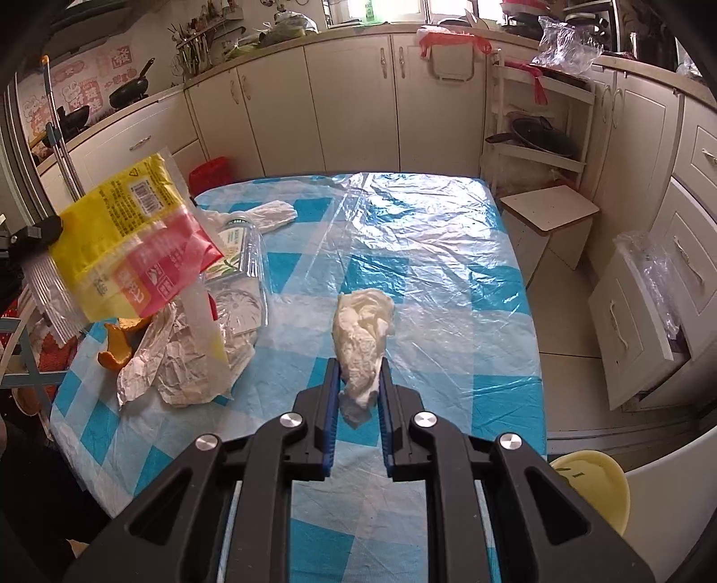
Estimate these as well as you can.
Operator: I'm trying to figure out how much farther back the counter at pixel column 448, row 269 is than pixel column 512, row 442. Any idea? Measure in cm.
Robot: 17.5cm.
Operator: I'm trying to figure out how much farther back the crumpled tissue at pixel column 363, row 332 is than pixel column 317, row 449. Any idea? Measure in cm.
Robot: 4.3cm.
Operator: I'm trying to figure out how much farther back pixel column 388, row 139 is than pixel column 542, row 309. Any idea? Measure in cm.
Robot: 36.8cm.
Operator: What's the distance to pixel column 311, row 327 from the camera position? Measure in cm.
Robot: 21.3cm.
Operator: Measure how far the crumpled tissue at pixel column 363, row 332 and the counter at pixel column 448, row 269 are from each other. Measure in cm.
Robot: 15.1cm.
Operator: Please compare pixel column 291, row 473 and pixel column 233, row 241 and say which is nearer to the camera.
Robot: Pixel column 291, row 473.
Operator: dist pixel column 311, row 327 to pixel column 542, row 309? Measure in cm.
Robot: 74.1cm.
